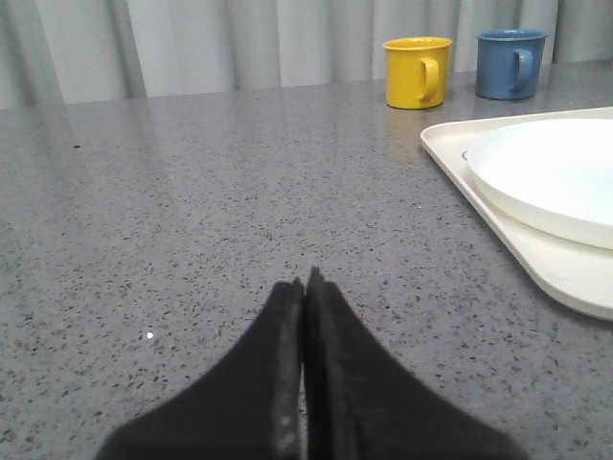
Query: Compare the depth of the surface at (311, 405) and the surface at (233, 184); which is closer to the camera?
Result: the surface at (311, 405)
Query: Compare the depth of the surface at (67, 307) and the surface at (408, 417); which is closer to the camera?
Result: the surface at (408, 417)
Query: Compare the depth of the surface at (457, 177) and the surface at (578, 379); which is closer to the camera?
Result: the surface at (578, 379)
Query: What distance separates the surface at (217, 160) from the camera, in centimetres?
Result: 44.0 cm
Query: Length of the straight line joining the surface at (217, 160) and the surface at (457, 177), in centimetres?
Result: 21.9 cm
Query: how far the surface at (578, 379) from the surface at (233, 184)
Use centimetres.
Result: 27.5 cm
